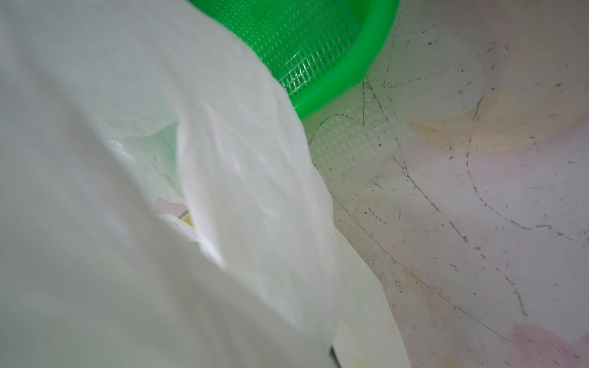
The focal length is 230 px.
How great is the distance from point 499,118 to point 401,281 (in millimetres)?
156

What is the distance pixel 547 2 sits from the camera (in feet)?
0.523

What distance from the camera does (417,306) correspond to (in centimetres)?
21.5

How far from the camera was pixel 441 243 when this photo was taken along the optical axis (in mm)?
202

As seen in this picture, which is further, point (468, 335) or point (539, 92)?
point (468, 335)

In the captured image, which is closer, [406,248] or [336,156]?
[406,248]

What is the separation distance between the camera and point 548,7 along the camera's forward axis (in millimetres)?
159

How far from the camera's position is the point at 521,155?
0.172 meters

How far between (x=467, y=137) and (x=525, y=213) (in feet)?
0.222

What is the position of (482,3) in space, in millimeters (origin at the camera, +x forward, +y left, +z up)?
(178, -155, 139)

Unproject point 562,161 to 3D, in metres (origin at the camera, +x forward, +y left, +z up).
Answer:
(0.161, -0.196, 0.015)

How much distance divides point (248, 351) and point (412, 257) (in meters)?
0.174

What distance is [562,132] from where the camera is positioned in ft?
0.524

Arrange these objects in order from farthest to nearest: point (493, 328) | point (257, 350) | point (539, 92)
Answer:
point (493, 328) → point (539, 92) → point (257, 350)

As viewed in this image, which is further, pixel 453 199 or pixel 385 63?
pixel 385 63

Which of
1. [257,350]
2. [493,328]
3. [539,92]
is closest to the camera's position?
[257,350]

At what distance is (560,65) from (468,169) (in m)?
0.088

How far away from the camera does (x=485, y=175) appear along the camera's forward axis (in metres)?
0.184

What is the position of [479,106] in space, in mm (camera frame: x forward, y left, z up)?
(184, -154, 60)

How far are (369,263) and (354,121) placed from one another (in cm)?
14.1

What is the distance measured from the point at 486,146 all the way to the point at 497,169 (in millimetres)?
19

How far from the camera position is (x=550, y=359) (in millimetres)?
170

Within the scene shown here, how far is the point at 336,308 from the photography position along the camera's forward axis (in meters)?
0.136
